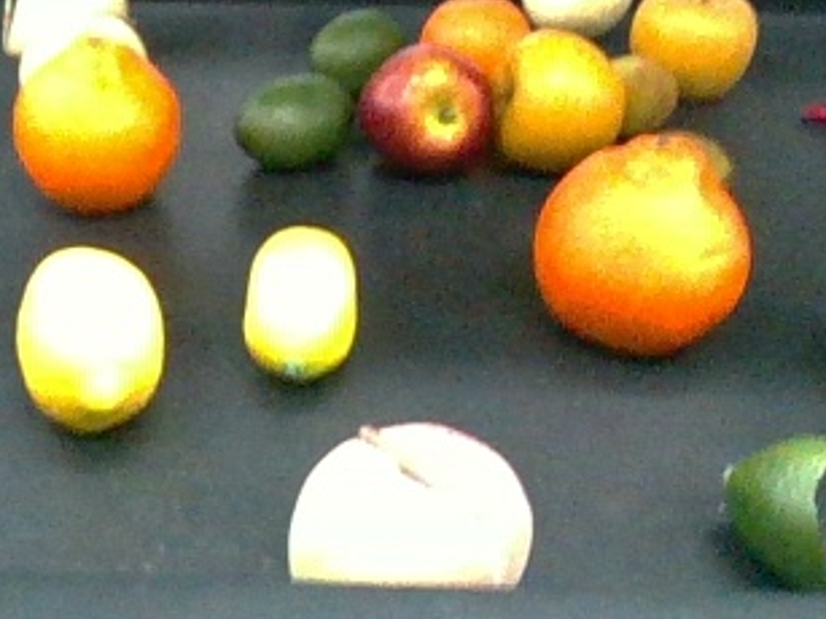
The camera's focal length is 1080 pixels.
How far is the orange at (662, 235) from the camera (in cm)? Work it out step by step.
True size ~ 10.0 cm
Opposite edges: (549, 309), (727, 194)
Size in pixels = sqrt((727 - 549)**2 + (309 - 194)**2) = 212 px
Distance from the camera = focal length * true size / size in pixels = 1080 * 10.0 / 212 = 50.9 cm
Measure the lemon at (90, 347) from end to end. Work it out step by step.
True size ~ 8.6 cm
Opposite edges: (90, 248), (90, 431)
Size in pixels = 431 - 248 = 183 px
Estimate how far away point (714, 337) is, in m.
0.53
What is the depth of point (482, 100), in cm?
67.2
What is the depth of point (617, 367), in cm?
51.2
